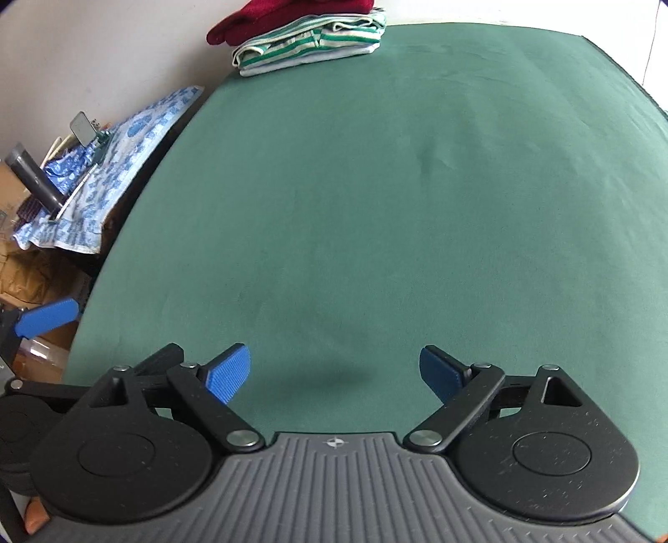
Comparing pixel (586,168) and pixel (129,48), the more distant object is pixel (129,48).
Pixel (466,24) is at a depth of 41.0 cm.
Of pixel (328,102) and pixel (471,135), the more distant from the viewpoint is pixel (328,102).
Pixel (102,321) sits 24.4 cm from the camera.
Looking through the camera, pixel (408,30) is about 42.3 cm away.
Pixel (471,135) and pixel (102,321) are 39.5 cm apart.
